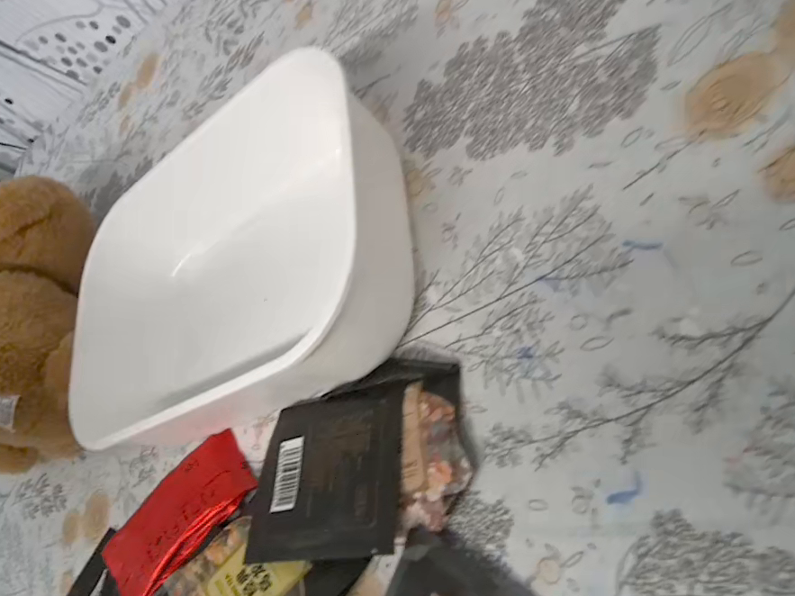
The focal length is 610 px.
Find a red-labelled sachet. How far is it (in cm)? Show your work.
Location: (205, 488)
Endpoints: (115, 582), (241, 451)
Apparent size = √((241 - 115)² + (582 - 451)²) = 182 px
True size ≈ 10.3 cm
Depth = focal length × true size / apparent size = 610 × 10.3 / 182 = 34.5 cm
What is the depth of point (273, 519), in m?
0.306
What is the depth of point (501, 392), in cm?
26.1
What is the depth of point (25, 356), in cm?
42.4
